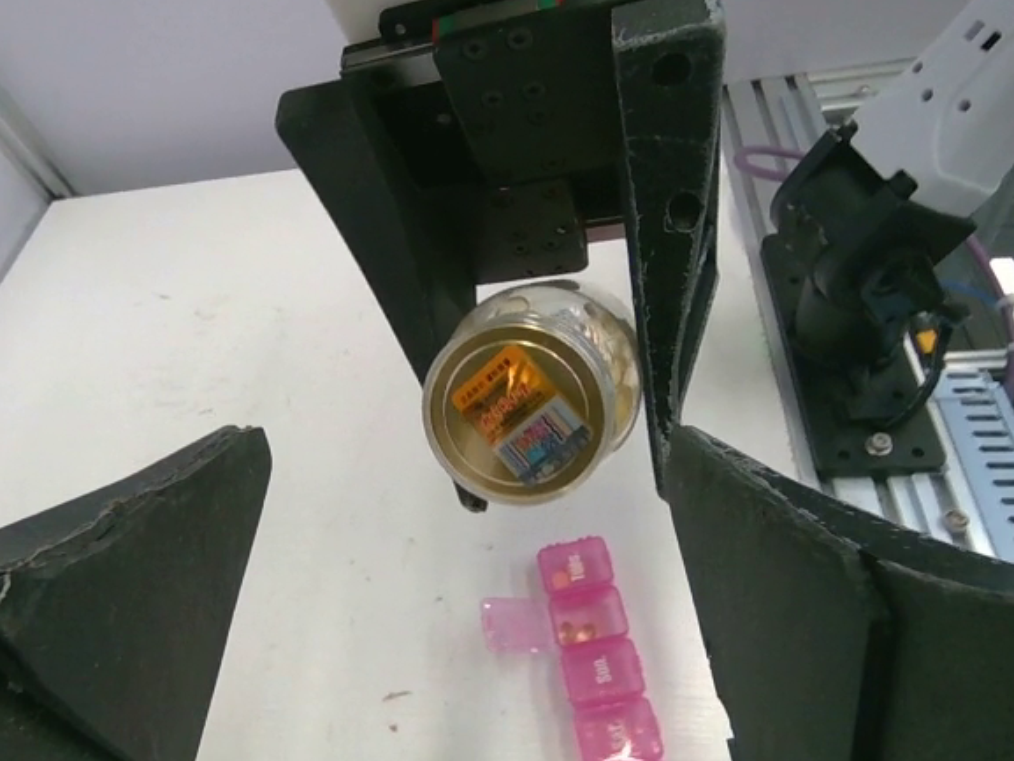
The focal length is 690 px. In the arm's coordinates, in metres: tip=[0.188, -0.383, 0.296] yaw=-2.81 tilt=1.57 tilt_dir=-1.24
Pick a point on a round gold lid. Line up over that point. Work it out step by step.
Round gold lid: at (485, 433)
Going straight down, the gripper lands at: (461, 443)
Gap right in the image ≈ 0.006 m
Gap up in the image ≈ -0.001 m
Image right, in the arm's axes = (cos(yaw), sin(yaw)) = (cos(-2.81), sin(-2.81)) = (-0.946, -0.326)
Image up, in the arm's axes = (-sin(yaw), cos(yaw)) = (0.326, -0.946)
Move = gap right * image right + gap up * image up = 0.006 * (-0.946, -0.326) + (-0.001) * (0.326, -0.946) = (-0.006, -0.001) m
Goal = tip + move = (0.188, -0.383) + (-0.006, -0.001) = (0.182, -0.384) m
Length of the move = sqrt((-0.006)^2 + (-0.001)^2) = 0.006 m
Lined up already (within 0.02 m)? 0.006 < 0.02, so yes
